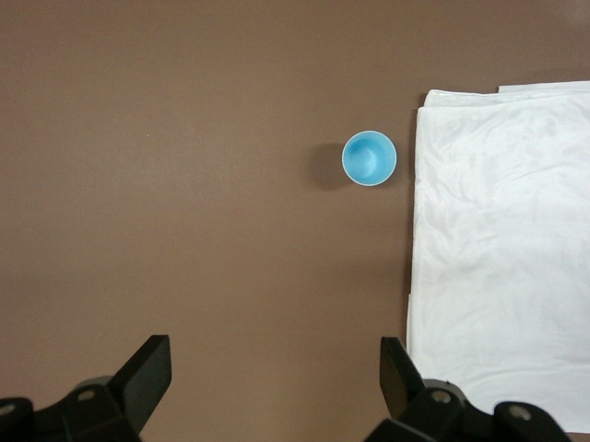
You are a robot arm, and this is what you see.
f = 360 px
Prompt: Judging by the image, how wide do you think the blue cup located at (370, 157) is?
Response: 8.5 centimetres

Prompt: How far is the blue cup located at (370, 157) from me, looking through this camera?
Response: 57.7 centimetres

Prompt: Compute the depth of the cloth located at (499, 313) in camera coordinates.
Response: 59.0 centimetres

